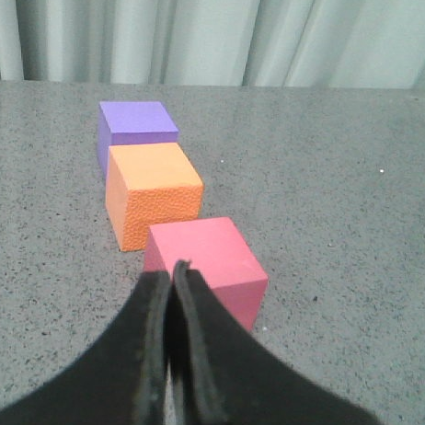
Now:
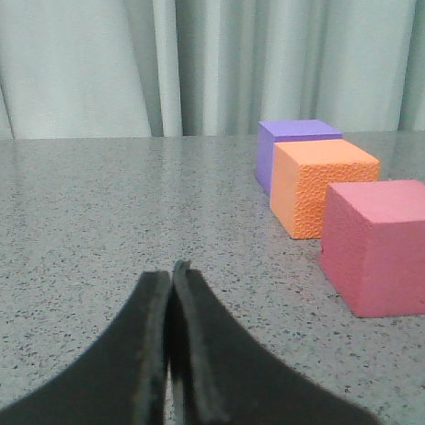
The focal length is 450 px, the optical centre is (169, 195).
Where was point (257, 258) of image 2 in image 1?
[83, 281]
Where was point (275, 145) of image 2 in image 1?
[110, 150]
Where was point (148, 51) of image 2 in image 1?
out of view
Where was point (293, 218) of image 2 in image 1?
[122, 234]
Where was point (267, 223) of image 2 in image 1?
[99, 229]
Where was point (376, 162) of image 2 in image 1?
[201, 183]
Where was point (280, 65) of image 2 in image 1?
[131, 9]
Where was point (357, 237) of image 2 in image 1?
hidden
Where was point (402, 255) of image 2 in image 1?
hidden
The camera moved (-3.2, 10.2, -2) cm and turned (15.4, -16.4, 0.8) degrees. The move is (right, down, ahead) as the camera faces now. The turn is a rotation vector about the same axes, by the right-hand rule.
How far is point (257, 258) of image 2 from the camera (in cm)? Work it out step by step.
Same point in image 1: (83, 281)
Lens distortion: small
Corrected for the turn = (83, 281) rotated by (-15.4, 16.4, -0.8) degrees = (214, 416)
Parallax in y = 416 − 258 = 158 px
Pixels from centre = 416 − 195 = 221 px
Depth = (focal length × move down − pixels from centre × move ahead) / parallax = (450 × 10.2 − 221 × (-2)) / 158 = (4590 − (-442)) / 158 = 5032 / 158 = 31.8 cm
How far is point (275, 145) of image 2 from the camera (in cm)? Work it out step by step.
Same point in image 1: (110, 150)
Lens distortion: small
Corrected for the turn = (110, 150) rotated by (-15.4, 16.4, -0.8) degrees = (241, 273)
Parallax in y = 273 − 145 = 128 px
Pixels from centre = 273 − 195 = 78 px
Depth = (focal length × move down − pixels from centre × move ahead) / parallax = (450 × 10.2 − 78 × (-2)) / 128 = (4590 − (-156)) / 128 = 4746 / 128 = 37.1 cm
